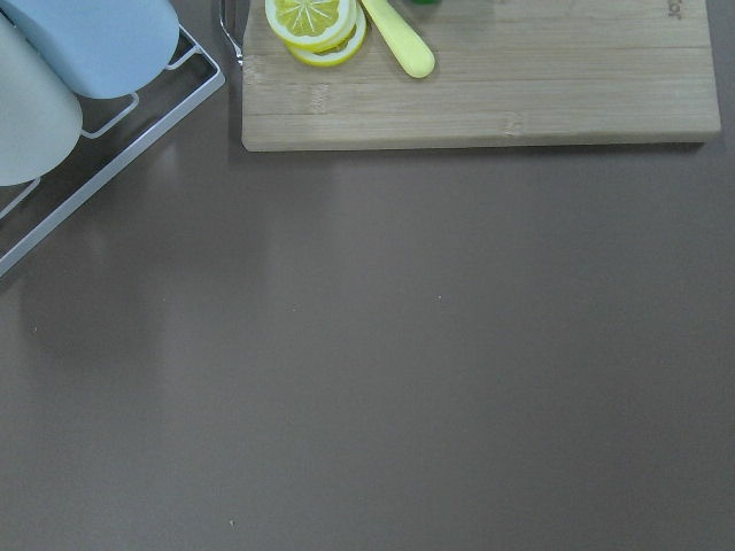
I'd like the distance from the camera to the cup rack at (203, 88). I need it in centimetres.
~38.0 centimetres
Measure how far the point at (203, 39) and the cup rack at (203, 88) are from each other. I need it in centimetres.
~4.4 centimetres
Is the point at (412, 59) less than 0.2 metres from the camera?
no
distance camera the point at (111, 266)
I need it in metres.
~0.371 metres
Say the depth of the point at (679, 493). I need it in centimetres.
~34.9 centimetres
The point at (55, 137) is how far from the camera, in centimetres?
~28.8 centimetres
